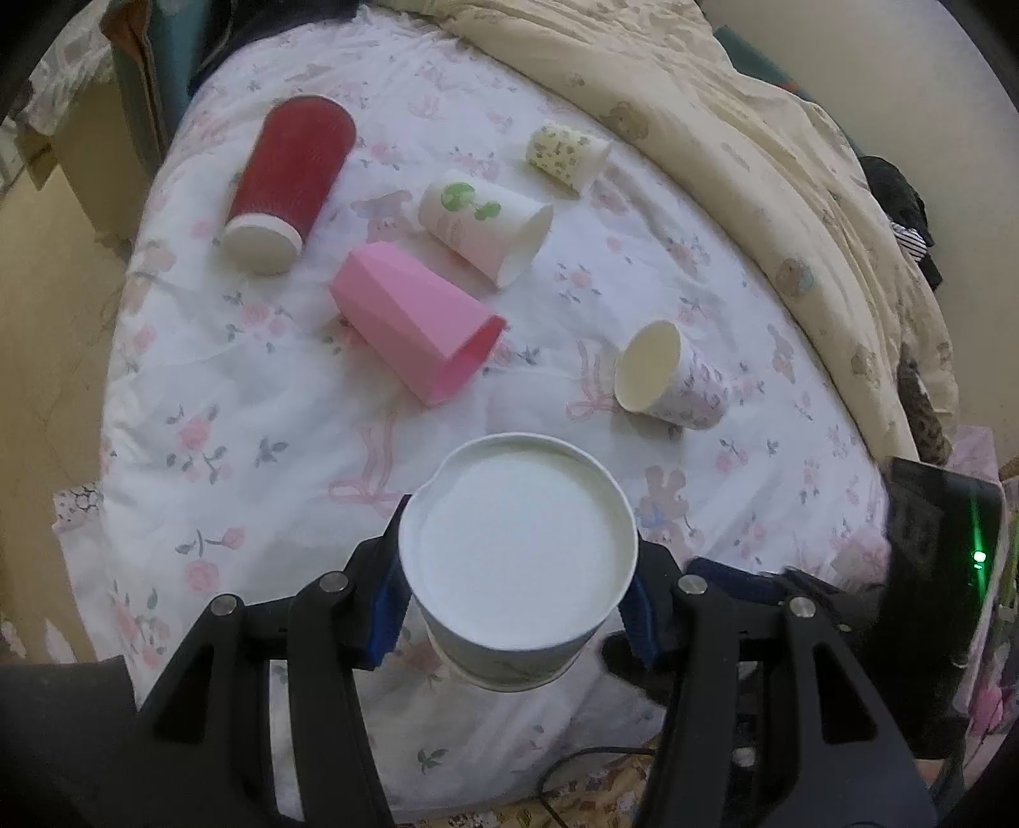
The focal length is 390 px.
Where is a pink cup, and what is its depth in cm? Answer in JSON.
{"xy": [433, 332], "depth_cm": 19.2}
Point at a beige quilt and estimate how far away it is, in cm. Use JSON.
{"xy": [762, 157], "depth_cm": 45.8}
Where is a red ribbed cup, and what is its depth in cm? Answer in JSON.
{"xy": [306, 139], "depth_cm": 20.0}
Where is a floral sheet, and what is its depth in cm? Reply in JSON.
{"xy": [263, 444], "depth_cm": 19.2}
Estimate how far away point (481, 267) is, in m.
0.26
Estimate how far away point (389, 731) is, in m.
0.16
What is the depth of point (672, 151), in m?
0.38
